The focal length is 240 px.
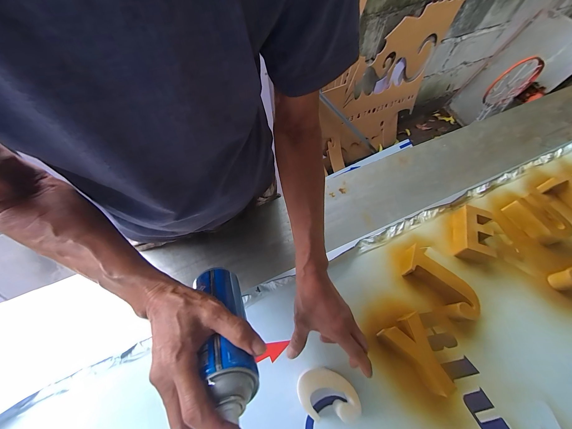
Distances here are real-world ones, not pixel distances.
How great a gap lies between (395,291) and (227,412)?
0.37 metres

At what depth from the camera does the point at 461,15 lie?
128.1cm

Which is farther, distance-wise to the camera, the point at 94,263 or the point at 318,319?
the point at 318,319

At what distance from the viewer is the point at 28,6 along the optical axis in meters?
0.12

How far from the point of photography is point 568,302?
475 mm

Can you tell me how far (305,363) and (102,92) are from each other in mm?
433

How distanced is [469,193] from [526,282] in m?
0.22

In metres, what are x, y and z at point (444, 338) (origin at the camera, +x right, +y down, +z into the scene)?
(0.280, 0.219, 0.428)

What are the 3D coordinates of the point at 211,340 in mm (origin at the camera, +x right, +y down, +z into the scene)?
(-74, 125, 240)

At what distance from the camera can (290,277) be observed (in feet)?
1.51

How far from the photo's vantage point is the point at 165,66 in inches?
6.96

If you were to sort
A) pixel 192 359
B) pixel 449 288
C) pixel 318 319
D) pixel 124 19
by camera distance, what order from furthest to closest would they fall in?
pixel 449 288, pixel 318 319, pixel 192 359, pixel 124 19

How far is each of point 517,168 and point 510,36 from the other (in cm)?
165.9

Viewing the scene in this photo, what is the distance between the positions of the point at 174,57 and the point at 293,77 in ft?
0.44

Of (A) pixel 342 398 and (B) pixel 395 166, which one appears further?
(B) pixel 395 166

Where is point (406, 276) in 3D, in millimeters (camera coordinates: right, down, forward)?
(239, 123, 482)

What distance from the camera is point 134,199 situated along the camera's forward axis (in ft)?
0.92

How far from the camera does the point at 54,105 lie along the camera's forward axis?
159 mm

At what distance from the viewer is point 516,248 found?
0.53 m

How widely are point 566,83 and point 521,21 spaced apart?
0.48 meters

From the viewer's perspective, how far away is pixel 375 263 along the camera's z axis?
1.632 feet

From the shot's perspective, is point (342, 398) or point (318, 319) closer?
point (318, 319)

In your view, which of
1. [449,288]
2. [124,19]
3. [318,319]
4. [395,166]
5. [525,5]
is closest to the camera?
[124,19]
